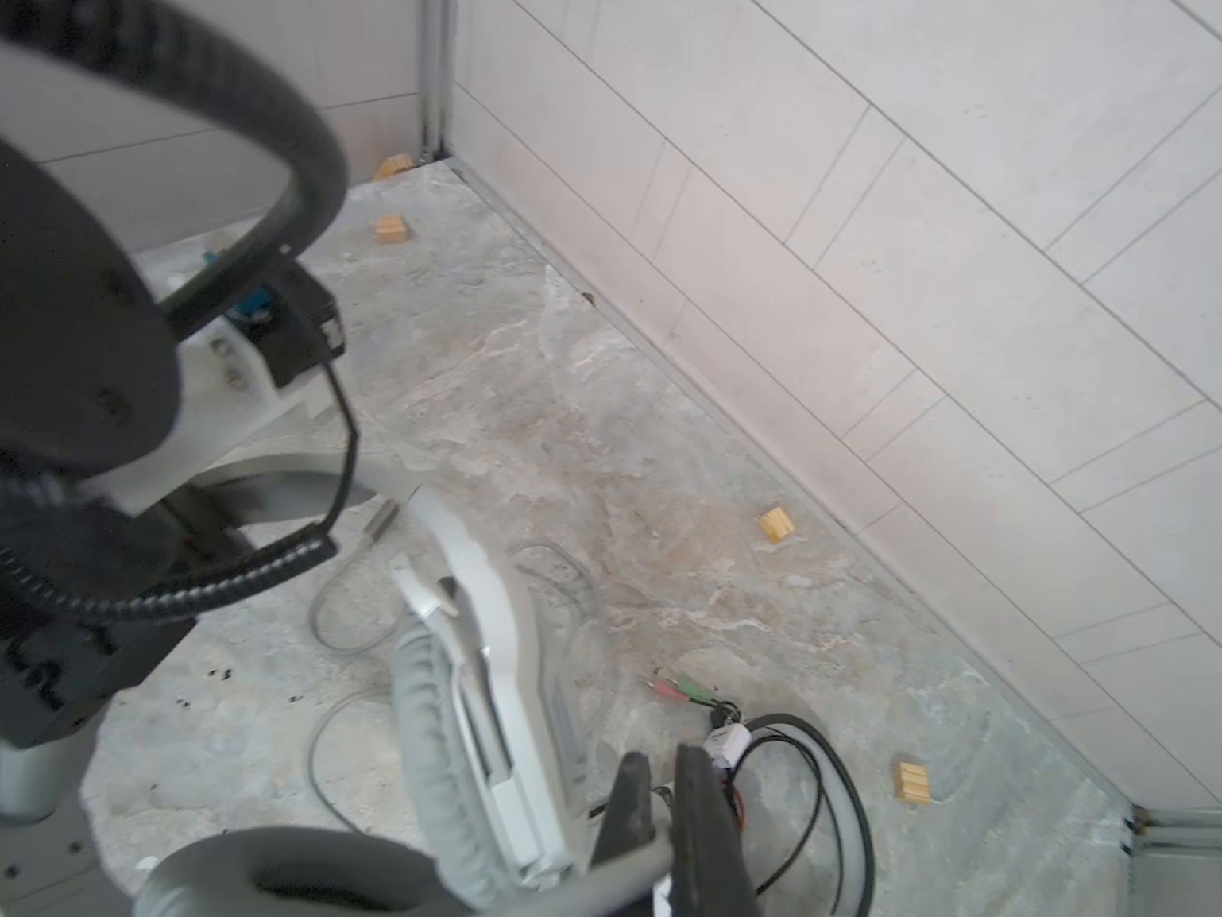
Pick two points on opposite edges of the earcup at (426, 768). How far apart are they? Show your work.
Real size ≈ 2.0 cm
Edge pixels: (404, 776), (467, 754)
Size in pixels = √((467 − 404)² + (776 − 754)²) = 67 px
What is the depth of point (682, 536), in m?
0.564
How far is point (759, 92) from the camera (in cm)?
47.4
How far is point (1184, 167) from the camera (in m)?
0.351
